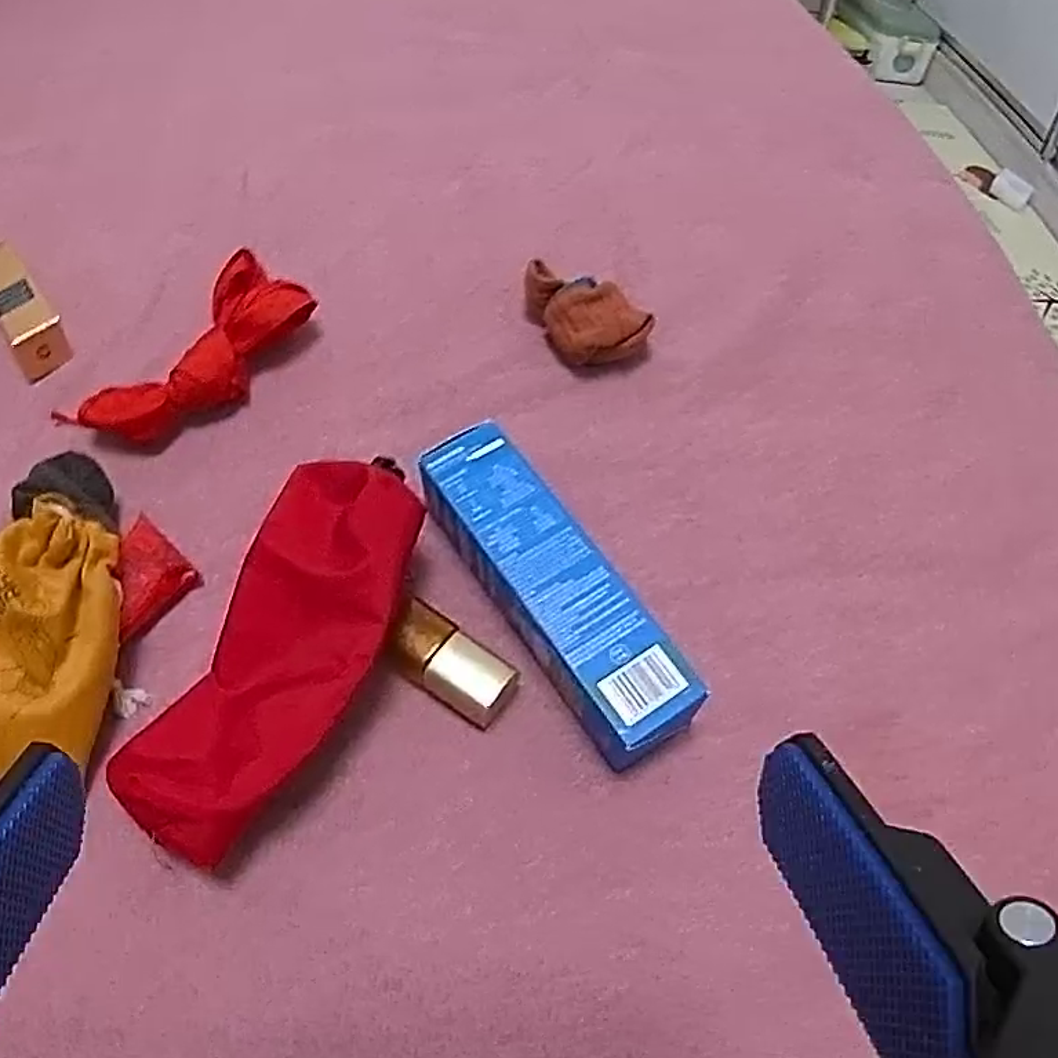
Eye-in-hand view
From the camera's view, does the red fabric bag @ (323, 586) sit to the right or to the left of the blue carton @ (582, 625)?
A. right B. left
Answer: B
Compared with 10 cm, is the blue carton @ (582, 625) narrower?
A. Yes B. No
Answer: A
